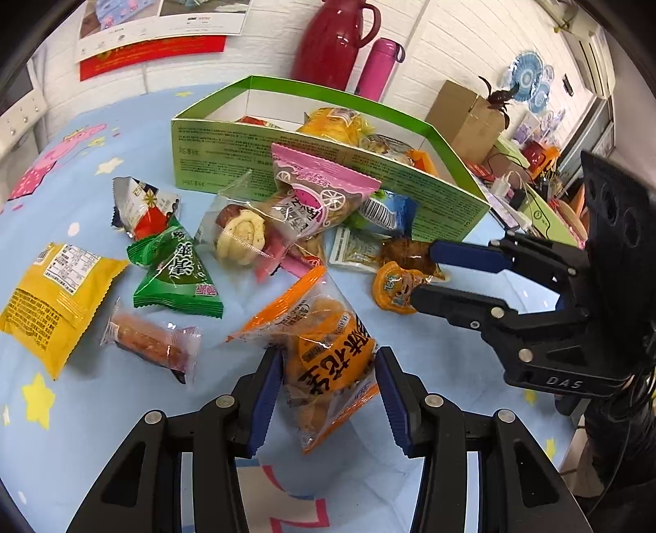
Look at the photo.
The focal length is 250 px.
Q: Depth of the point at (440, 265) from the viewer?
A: The camera is 22.3 centimetres from the point at (440, 265).
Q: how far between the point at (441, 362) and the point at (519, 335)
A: It's about 7.9 centimetres.
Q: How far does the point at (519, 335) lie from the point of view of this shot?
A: It's roughly 9.4 centimetres from the lens.
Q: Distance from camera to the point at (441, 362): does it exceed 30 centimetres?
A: nope
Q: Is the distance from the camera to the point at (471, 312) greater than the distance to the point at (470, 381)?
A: nope
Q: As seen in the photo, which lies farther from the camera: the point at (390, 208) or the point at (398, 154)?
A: The point at (398, 154) is deeper.
